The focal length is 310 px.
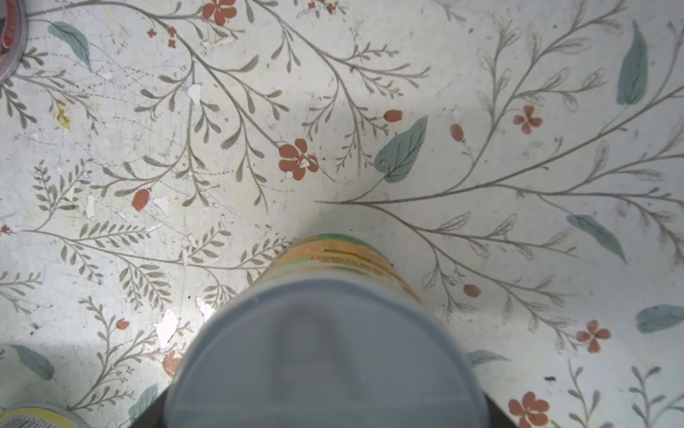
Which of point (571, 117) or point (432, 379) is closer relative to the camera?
point (432, 379)

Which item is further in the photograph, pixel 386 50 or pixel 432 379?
pixel 386 50

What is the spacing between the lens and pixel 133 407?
0.510ft

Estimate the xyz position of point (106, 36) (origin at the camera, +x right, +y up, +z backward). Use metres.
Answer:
(-0.113, 0.080, -0.145)

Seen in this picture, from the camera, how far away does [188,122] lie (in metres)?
0.15

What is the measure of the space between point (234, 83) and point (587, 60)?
6.49 inches

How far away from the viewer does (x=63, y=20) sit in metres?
0.14

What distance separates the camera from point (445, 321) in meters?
0.16

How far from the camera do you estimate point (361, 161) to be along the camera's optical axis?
0.15 metres

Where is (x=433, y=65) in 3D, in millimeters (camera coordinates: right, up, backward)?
(42, 65, -150)

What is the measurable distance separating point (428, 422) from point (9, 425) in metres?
0.20

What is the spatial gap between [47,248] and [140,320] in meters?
0.06

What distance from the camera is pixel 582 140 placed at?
0.15 m

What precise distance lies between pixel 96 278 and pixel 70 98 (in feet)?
0.28

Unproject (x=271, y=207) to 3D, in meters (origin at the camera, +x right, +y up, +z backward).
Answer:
(-0.035, 0.003, -0.152)

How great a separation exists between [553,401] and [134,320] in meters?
0.21

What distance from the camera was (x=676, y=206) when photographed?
0.16 metres

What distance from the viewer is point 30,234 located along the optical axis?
0.15 metres

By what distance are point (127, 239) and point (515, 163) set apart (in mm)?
192

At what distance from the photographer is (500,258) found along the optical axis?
15.6 cm

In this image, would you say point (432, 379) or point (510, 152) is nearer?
point (432, 379)
